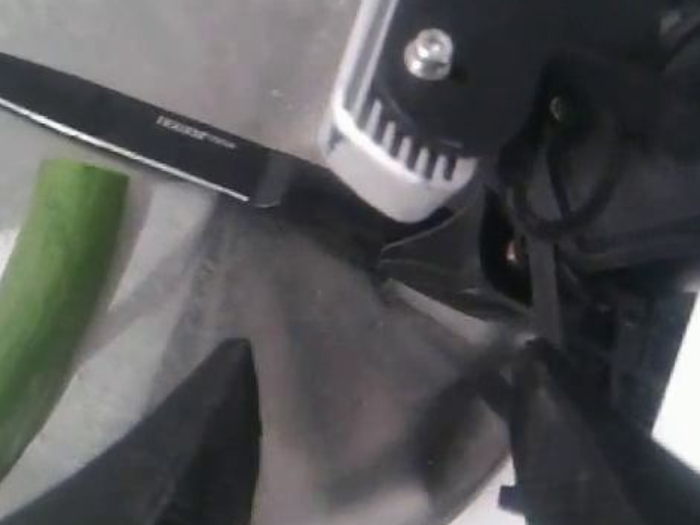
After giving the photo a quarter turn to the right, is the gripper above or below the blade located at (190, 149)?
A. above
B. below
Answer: B
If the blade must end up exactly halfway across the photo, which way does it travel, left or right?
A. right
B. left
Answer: A
